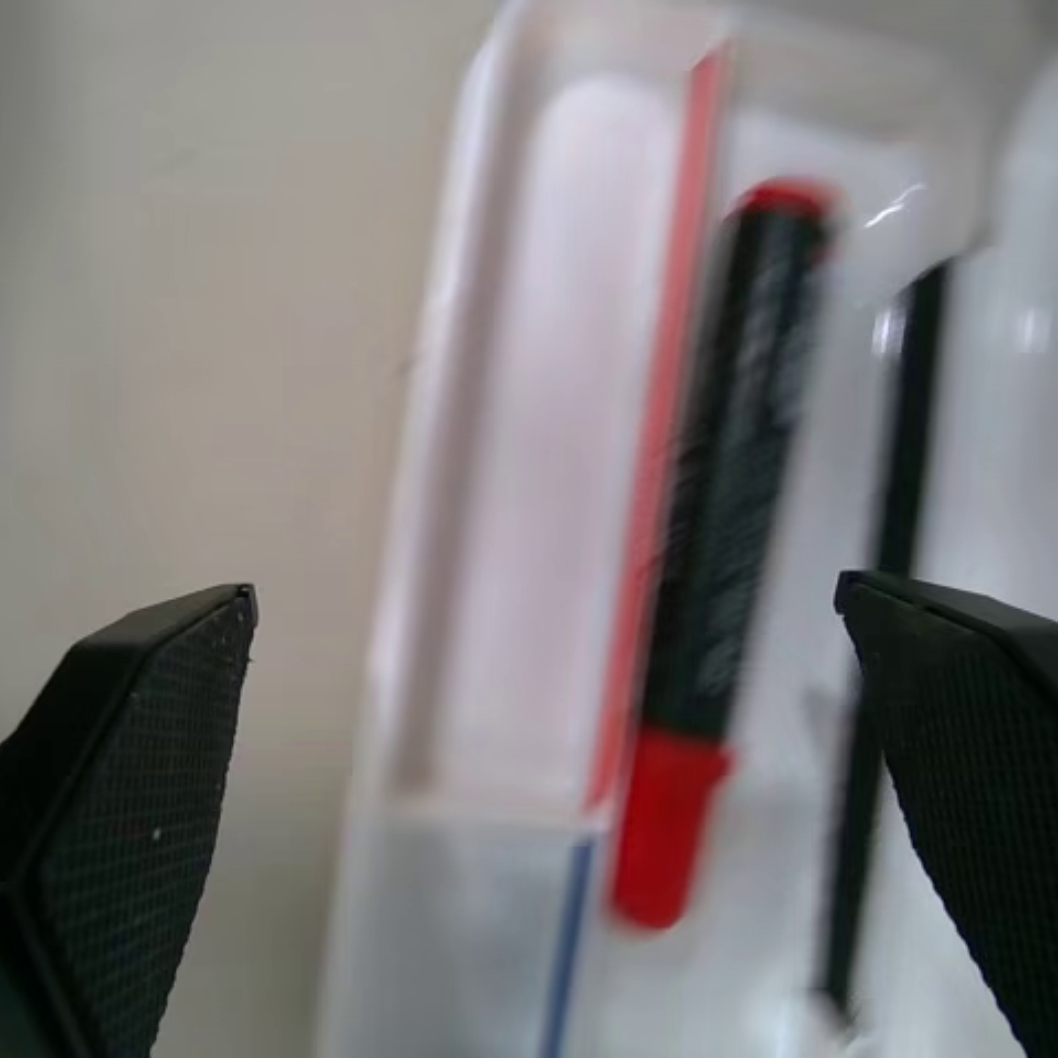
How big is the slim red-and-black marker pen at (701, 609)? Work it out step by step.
Physical size ≈ 13.4 cm
Opposite edges: (639, 923), (788, 179)
Size in pixels = sqrt((788 - 639)^2 + (923 - 179)^2) = 759 px
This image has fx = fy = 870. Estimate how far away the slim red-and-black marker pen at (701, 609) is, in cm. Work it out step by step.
Distance from the camera = focal length * physical size / size in pixels = 870 * 13.4 / 759 = 15.4 cm
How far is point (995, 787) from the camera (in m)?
0.073
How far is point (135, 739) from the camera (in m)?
0.069
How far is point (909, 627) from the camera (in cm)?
8.9
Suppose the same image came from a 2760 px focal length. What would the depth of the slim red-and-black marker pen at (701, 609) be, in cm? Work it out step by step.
Distance from the camera = focal length * physical size / size in pixels = 2760 * 13.4 / 759 = 48.7 cm
